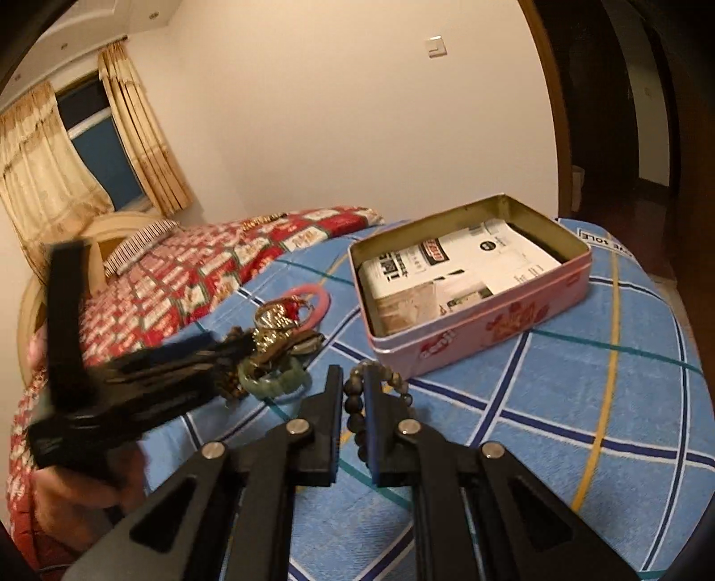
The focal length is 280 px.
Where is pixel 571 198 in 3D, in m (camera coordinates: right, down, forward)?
(0.986, -0.476, 0.849)

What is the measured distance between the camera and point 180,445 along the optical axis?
0.634 feet

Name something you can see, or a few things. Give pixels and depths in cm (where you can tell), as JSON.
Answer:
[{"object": "grey bead bracelet", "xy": [393, 380]}, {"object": "tin", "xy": [483, 331], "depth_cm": 17.7}]

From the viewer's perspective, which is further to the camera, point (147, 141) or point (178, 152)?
point (178, 152)

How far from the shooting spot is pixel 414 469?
0.065 m

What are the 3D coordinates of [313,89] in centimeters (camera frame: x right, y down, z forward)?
(-20.1, -118.4, 114.8)

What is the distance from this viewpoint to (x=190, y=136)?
168.6 centimetres

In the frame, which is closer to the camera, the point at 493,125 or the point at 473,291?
the point at 473,291

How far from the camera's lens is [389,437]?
0.251 feet

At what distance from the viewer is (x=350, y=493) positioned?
14.0cm

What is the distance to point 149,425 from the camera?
9.1 centimetres

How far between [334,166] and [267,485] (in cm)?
166.1

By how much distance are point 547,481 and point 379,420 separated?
0.119 m

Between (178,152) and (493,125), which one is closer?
(493,125)

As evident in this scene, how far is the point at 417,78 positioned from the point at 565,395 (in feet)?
4.291

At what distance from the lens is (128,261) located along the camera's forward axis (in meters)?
1.323

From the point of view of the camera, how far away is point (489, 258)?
26.0 cm

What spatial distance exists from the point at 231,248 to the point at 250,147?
1.576m
